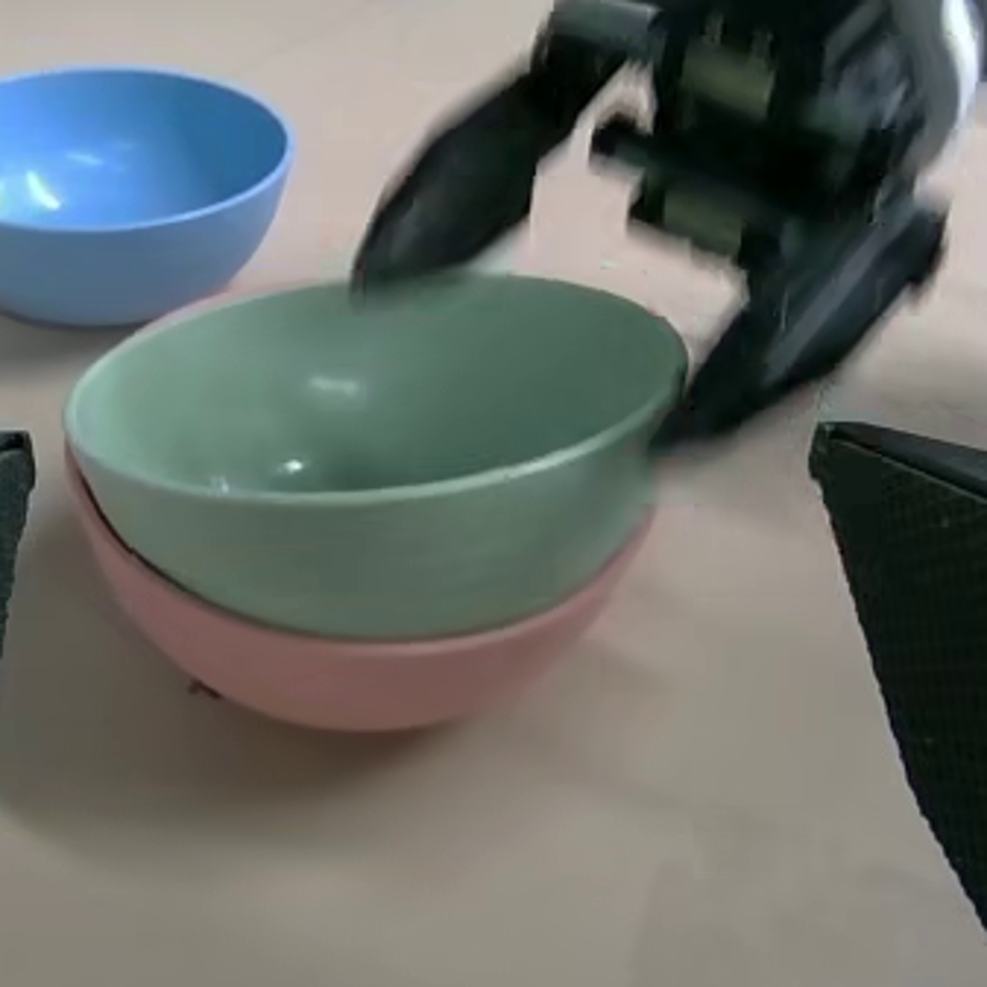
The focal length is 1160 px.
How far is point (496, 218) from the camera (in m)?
0.260
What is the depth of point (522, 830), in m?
0.243
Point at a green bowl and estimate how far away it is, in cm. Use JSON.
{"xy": [431, 496], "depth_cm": 19.7}
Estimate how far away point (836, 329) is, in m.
0.214
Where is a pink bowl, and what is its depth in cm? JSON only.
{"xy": [361, 686], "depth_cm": 22.2}
